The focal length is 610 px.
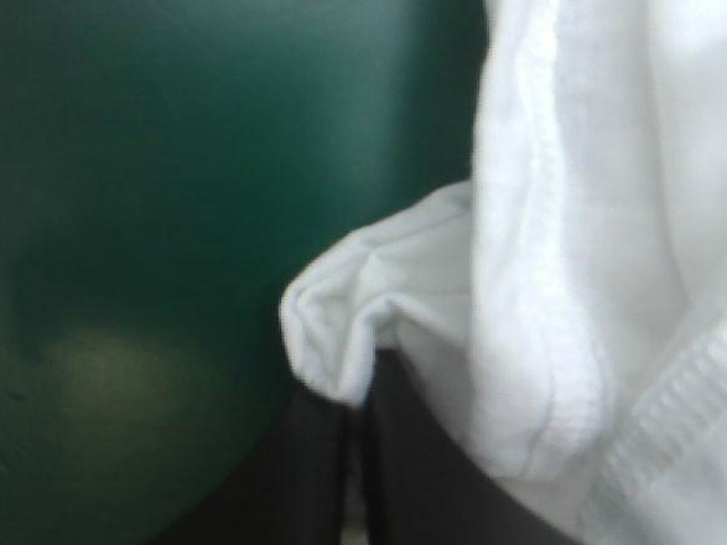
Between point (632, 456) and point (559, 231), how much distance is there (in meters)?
0.041

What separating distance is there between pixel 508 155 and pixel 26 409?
0.101 m

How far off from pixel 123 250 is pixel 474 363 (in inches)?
2.56

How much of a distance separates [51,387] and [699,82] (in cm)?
13.1

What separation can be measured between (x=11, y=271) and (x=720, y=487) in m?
0.128

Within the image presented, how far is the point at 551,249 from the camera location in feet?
0.373

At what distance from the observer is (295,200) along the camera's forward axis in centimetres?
11.1

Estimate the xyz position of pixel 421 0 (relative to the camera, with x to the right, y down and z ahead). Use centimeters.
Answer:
(1.0, -4.6, 10.2)

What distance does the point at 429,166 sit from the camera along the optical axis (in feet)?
0.367

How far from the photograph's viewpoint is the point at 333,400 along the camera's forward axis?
0.317 feet

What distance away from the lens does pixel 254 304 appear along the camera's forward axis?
0.116 meters

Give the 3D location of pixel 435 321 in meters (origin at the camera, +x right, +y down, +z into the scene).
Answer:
(0.013, 0.009, 0.109)

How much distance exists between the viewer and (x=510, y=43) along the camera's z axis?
10.7 cm

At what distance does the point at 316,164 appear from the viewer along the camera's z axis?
0.109 m

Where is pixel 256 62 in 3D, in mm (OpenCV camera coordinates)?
(-18, -36, 102)

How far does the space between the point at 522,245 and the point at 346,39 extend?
0.048 meters

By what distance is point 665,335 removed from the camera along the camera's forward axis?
0.371 feet

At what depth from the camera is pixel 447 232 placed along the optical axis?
11.3 cm
